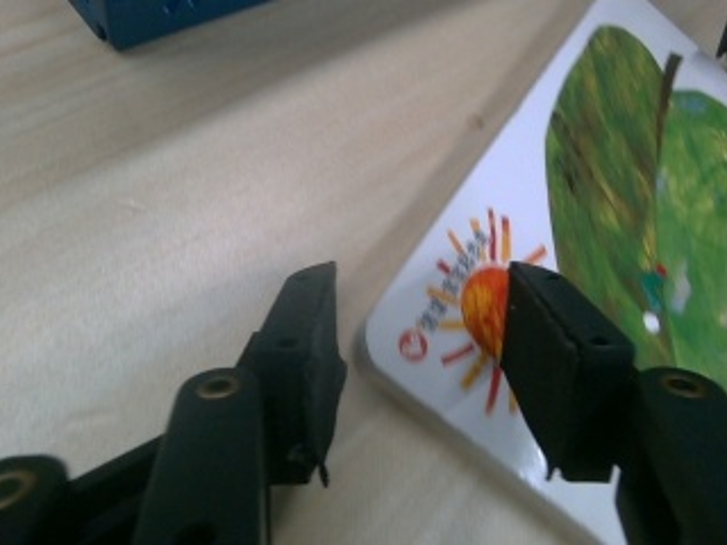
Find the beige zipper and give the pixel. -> not in view
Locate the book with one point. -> (691, 228)
